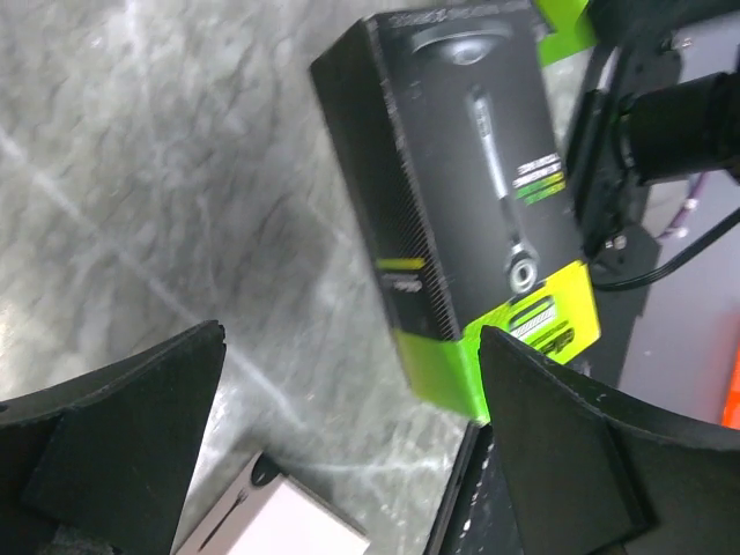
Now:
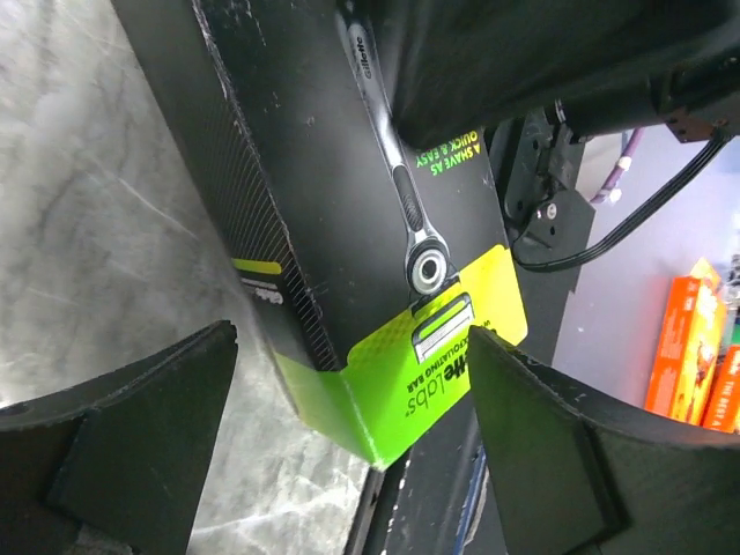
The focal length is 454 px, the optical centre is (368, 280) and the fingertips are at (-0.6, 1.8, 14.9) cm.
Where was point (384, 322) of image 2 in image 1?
[490, 309]
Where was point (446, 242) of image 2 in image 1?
[536, 255]
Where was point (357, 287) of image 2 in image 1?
[474, 281]
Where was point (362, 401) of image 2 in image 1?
[472, 366]
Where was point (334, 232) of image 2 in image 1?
[460, 240]
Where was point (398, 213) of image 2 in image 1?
[503, 230]
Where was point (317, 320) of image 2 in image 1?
[444, 303]
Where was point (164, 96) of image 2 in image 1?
[344, 145]
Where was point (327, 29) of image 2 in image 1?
[461, 103]
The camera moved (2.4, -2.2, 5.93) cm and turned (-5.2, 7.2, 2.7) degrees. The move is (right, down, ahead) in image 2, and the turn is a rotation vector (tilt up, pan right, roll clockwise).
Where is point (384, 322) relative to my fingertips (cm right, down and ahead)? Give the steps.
In image 1: (490, 309)
Lens distortion: small
Without the rotation = (490, 309) rotated by (5.2, -7.2, -2.7) degrees = (431, 263)
Parallax in y = 263 − 322 = -59 px
Pixels from centre = 263 − 280 = -17 px
Depth = (focal length × move down − pixels from centre × move ahead) / parallax = (454 × (-2.2) − (-17) × 5.93) / (-59) = (-998.8 − (-100.81)) / (-59) = -897.99 / (-59) = 15.2 cm
Right of the camera = (x − centre x) × depth / focal length = (384 − 368) × 15.2 / 454 = 0.5 cm
Down from the camera = (y − centre y) × depth / focal length = (322 − 280) × 15.2 / 454 = 1.4 cm
Offset = (right, down, depth) − fingertips = (0.5, 1.4, 15.2) − (-0.6, 1.8, 14.9) = (1.1, -0.4, 0.3) cm
Between the fingers? yes
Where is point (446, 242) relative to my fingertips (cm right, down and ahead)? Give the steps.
In image 1: (536, 255)
Lens distortion: small
Without the rotation = (536, 255) rotated by (5.2, -7.2, -2.7) degrees = (473, 209)
Parallax in y = 209 − 242 = -33 px
Pixels from centre = 209 − 280 = -71 px
Depth = (focal length × move down − pixels from centre × move ahead) / parallax = (454 × (-2.2) − (-71) × 5.93) / (-33) = (-998.8 − (-421.03)) / (-33) = -577.77 / (-33) = 17.5 cm
Right of the camera = (x − centre x) × depth / focal length = (446 − 368) × 17.5 / 454 = 3.0 cm
Down from the camera = (y − centre y) × depth / focal length = (242 − 280) × 17.5 / 454 = -1.5 cm
Offset = (right, down, depth) − fingertips = (3.0, -1.5, 17.5) − (-0.6, 1.8, 14.9) = (3.6, -3.3, 2.6) cm
Between the fingers? no
